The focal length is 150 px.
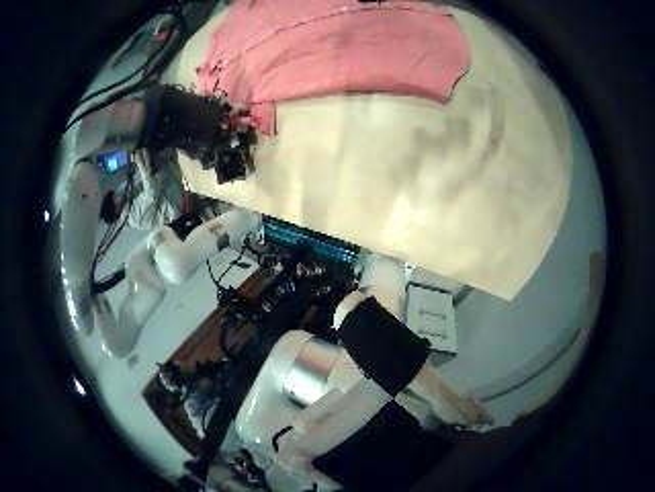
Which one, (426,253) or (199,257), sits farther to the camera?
(199,257)

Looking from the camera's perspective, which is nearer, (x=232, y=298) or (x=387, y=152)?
(x=387, y=152)

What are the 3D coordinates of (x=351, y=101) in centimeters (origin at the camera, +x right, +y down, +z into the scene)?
(4.5, -21.9, 18.6)

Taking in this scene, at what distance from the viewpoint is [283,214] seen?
37.4 cm

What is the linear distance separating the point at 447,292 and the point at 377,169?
137.2 centimetres

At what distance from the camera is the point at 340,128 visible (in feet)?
0.714

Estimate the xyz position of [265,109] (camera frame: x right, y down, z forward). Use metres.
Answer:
(-0.112, -0.257, 0.231)

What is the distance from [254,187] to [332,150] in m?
0.229

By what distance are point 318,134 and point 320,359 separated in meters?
0.345

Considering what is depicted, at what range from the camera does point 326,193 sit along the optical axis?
29.6 cm

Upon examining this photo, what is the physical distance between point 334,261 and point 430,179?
0.323 m

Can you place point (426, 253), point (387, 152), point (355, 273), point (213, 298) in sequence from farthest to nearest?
point (213, 298) > point (355, 273) > point (426, 253) > point (387, 152)

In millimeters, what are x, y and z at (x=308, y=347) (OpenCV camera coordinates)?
(-19, 138, 178)

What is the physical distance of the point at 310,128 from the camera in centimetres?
23.7

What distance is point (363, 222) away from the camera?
0.964ft

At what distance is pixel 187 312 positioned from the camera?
1.221 m

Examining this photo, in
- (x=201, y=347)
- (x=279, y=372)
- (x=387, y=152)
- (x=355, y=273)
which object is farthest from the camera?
(x=201, y=347)

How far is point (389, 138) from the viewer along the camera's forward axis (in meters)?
0.196

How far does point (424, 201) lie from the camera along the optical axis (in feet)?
0.729

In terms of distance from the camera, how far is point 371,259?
0.340 metres

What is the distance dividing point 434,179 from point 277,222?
41.7cm

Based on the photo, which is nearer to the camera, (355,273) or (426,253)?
(426,253)

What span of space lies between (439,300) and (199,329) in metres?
2.152
